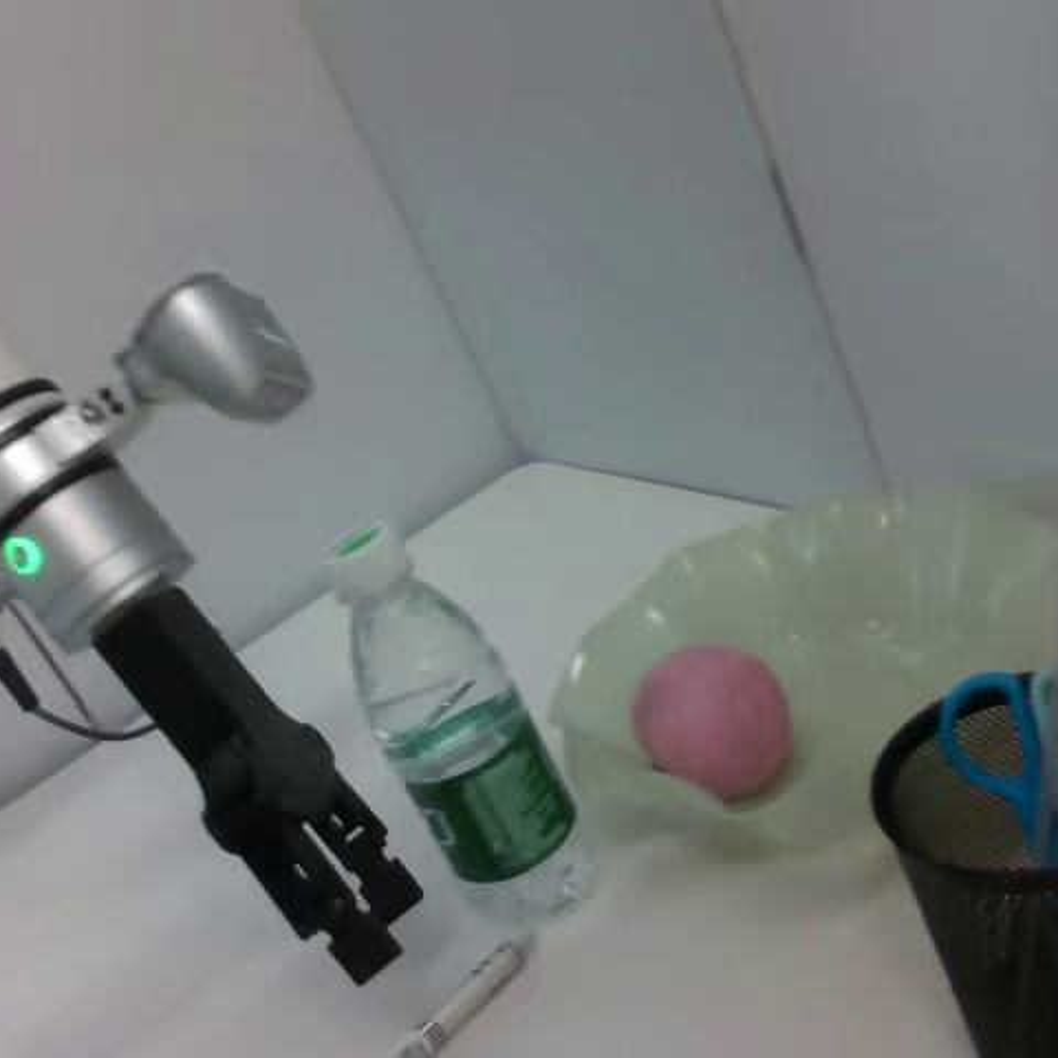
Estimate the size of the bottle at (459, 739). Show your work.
True size ≈ 17.9 cm
Opposite edges: (350, 533), (552, 913)
Apparent size = √((552 - 350)² + (913 - 533)²) = 430 px
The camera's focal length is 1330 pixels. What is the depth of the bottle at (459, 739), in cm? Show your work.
Distance from the camera = focal length × true size / apparent size = 1330 × 17.9 / 430 = 55.4 cm
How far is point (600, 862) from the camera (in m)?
0.566
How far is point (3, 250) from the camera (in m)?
0.842
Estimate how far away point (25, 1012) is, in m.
0.660
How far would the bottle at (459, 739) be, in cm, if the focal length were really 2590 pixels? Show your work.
Distance from the camera = focal length × true size / apparent size = 2590 × 17.9 / 430 = 107.8 cm
